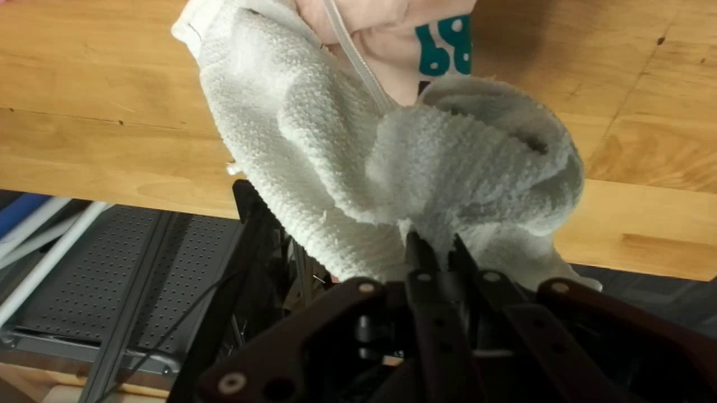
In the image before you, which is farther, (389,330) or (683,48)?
(683,48)

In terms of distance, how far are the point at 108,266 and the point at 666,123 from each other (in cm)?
126.1

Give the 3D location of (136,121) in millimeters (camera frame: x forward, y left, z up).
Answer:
(472, 256, 95)

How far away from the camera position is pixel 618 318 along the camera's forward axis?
106 mm

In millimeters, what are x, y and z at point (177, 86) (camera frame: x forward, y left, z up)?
(430, 190, 123)

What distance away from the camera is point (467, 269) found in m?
0.137

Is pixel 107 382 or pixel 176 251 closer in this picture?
pixel 107 382

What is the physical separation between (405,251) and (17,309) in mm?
1266

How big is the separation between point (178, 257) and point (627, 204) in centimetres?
112.4

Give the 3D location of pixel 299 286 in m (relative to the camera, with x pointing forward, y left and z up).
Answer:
(2.012, 0.297, -0.409)

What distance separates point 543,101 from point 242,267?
1.168 ft

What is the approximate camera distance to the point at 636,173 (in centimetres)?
43.4

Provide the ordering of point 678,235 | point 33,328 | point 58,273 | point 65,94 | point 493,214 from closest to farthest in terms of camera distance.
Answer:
point 493,214 → point 65,94 → point 678,235 → point 33,328 → point 58,273

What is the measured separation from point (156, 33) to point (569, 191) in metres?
0.392

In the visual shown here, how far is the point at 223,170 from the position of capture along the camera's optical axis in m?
0.512

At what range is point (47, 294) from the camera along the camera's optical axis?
1.075 metres

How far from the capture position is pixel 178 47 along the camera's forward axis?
0.397 meters

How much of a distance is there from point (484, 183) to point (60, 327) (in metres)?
1.203

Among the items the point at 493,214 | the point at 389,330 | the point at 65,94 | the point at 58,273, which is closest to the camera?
the point at 389,330

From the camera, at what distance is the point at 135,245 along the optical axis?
3.974 ft

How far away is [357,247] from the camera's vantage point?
0.166 metres

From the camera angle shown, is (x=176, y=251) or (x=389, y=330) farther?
(x=176, y=251)

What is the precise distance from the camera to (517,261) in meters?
0.161
